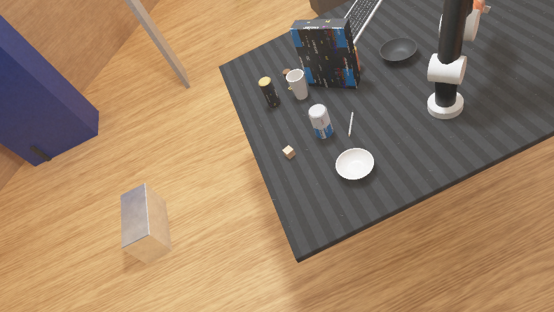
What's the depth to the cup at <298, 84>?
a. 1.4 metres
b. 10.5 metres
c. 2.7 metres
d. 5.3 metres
a. 1.4 metres
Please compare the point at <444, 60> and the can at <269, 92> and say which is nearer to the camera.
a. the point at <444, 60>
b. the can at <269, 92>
a. the point at <444, 60>
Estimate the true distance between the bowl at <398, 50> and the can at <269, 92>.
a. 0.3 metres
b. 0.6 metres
b. 0.6 metres
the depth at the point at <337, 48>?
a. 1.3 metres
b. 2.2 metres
a. 1.3 metres
